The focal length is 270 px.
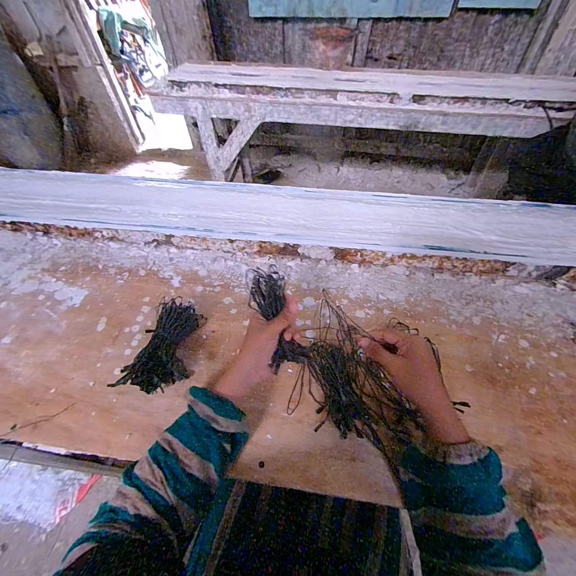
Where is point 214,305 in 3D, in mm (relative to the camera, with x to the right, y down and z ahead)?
(-140, 34, 515)

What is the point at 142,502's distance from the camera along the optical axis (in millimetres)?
288

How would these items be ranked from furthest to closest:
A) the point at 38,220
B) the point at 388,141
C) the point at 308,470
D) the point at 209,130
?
the point at 388,141
the point at 209,130
the point at 38,220
the point at 308,470

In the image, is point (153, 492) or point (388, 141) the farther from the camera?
point (388, 141)

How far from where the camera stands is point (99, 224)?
585 mm

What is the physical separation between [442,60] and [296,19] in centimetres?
97.7

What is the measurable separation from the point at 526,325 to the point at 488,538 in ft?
1.191

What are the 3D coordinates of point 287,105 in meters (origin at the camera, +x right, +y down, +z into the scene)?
(-0.001, -0.812, 1.209)

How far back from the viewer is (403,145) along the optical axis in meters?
2.194

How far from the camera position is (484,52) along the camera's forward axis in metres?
1.728

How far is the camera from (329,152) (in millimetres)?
2274

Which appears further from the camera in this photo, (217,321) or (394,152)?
(394,152)

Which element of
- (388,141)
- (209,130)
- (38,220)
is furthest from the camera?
(388,141)

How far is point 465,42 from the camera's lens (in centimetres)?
169.9

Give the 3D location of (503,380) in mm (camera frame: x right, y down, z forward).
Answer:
(338, 145, 426)

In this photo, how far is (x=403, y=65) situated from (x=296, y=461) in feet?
7.791

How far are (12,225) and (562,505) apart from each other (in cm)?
108.3

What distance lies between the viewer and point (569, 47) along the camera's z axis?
1500 millimetres

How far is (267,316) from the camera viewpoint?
1.214 ft

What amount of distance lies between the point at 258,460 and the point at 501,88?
1693 mm

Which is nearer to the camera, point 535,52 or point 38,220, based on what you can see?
point 38,220

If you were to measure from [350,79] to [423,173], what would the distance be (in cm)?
132.3

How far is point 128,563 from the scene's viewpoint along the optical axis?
282mm
